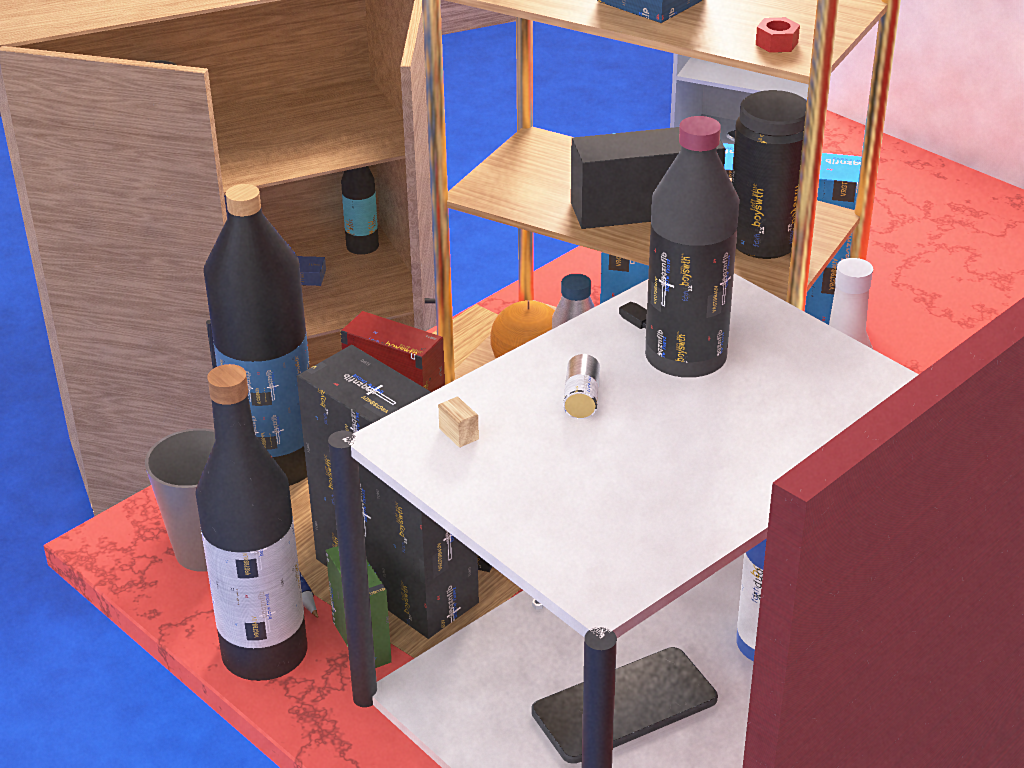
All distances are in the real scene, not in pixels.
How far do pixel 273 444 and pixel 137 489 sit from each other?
50.94 inches

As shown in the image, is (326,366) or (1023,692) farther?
(326,366)

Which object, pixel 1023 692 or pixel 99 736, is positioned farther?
pixel 99 736

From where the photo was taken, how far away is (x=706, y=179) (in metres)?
1.263

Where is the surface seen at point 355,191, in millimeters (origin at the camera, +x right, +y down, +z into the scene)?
(-278, -342, 3048)

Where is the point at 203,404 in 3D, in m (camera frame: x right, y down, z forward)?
(-0.491, 0.033, 2.727)

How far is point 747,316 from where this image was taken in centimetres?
142.1

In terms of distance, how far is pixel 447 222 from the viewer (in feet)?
5.572

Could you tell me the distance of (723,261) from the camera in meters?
1.298

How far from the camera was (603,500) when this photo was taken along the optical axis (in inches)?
48.69

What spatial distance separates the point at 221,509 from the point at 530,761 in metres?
0.324

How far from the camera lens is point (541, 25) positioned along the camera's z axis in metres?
4.619

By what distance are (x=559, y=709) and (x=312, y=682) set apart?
0.718ft

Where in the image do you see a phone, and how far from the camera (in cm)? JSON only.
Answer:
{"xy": [638, 703], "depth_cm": 143.3}

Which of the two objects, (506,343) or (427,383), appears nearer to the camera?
(427,383)

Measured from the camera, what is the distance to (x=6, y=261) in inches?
145.83

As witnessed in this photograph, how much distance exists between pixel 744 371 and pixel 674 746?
1.034 ft

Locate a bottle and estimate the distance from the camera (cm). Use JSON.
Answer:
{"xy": [692, 257], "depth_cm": 128.7}

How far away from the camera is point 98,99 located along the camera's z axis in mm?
2429
